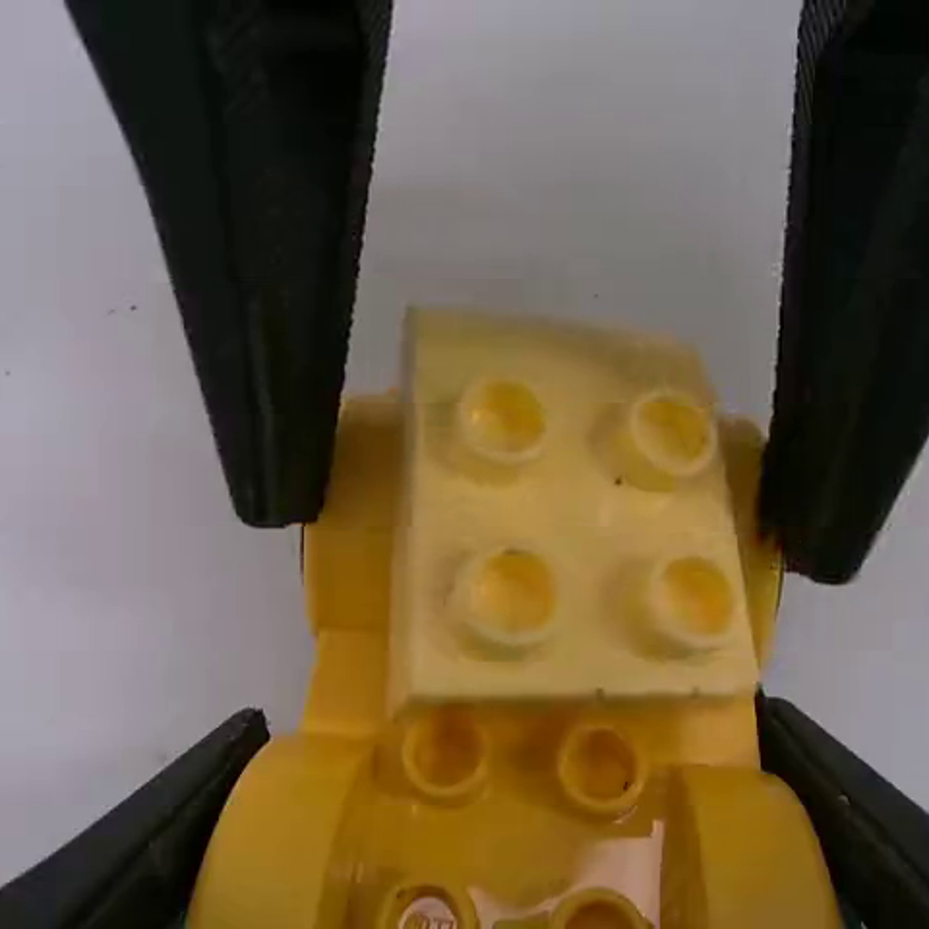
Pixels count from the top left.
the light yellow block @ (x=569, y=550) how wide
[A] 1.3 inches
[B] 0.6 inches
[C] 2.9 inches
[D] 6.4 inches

A

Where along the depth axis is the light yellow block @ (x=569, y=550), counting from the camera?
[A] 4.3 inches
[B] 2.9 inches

B

